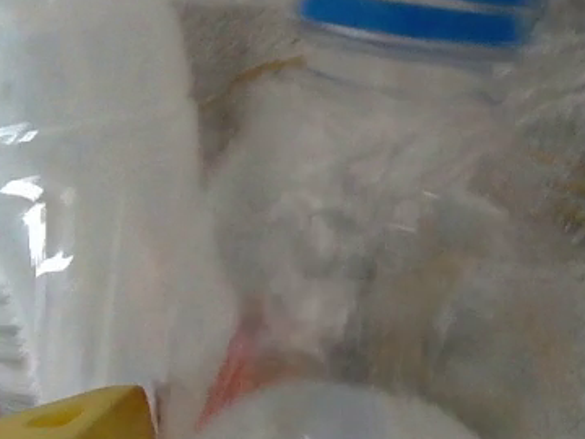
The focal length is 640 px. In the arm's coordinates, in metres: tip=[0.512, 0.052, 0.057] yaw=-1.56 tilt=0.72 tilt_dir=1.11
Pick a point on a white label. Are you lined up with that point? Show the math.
White label: pixel (5, 329)
Going straight down, the gripper lands at: (510, 335)
Gap right in the picture: about -0.078 m
Gap up in the picture: about 0.003 m
Picture right, in the arm's axes = (cos(yaw), sin(yaw)) = (cos(-1.56), sin(-1.56)) = (0.011, -1.000)
Picture up, in the arm's axes = (-sin(yaw), cos(yaw)) = (1.000, 0.011)
Move = gap right * picture right + gap up * picture up = -0.078 * (0.011, -1.000) + 0.003 * (1.000, 0.011) = (0.002, 0.078) m
Target = tip + move = (0.512, 0.052) + (0.002, 0.078) = (0.514, 0.130) m
Distance to move = sqrt(0.002^2 + 0.078^2) = 0.078 m
Lined up (within 0.02 m)? 0.078 >= 0.02, so no
